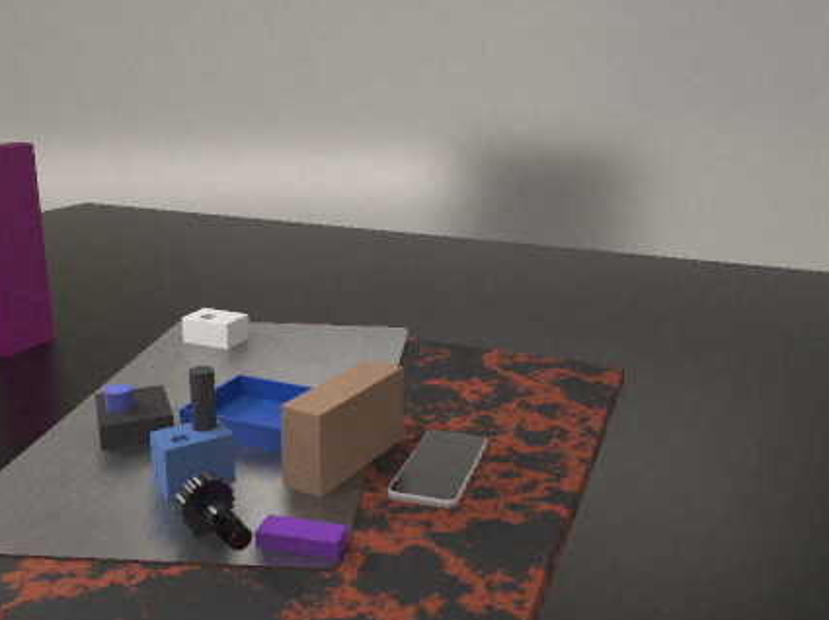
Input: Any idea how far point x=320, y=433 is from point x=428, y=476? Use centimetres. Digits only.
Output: 12.1
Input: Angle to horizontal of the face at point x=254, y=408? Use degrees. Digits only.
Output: 1
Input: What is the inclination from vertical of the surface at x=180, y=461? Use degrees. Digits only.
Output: 0
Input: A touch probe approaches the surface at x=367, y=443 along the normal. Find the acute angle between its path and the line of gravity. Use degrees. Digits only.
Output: 90
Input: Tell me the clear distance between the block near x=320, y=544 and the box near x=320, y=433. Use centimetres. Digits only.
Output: 6.1
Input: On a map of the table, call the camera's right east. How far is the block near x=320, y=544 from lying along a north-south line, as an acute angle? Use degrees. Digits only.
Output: 76
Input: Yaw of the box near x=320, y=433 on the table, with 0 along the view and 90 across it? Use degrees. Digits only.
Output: 31
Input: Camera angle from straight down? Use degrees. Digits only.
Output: 73
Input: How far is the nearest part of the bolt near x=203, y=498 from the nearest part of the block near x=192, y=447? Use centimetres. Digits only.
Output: 5.0
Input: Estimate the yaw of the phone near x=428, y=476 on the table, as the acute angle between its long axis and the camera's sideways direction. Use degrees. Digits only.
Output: 72
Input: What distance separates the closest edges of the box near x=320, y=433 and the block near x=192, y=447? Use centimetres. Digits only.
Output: 4.7
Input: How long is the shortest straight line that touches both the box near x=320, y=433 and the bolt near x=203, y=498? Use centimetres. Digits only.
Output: 6.4
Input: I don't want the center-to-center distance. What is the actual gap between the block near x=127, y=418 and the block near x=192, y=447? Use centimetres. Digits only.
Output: 7.9
